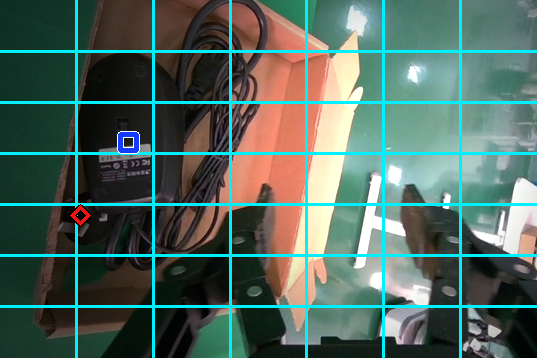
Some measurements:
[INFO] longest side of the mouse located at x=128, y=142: 9.7 centimeters
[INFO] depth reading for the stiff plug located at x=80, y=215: 21.0 centimeters
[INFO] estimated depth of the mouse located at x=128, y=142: 19.9 centimeters
